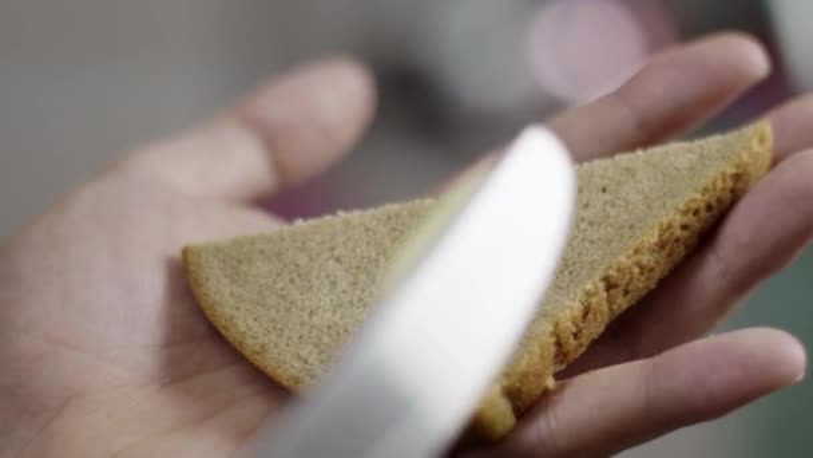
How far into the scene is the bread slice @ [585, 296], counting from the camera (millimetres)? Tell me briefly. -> 302 mm.
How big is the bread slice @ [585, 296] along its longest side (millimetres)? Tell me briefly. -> Around 120 mm long.
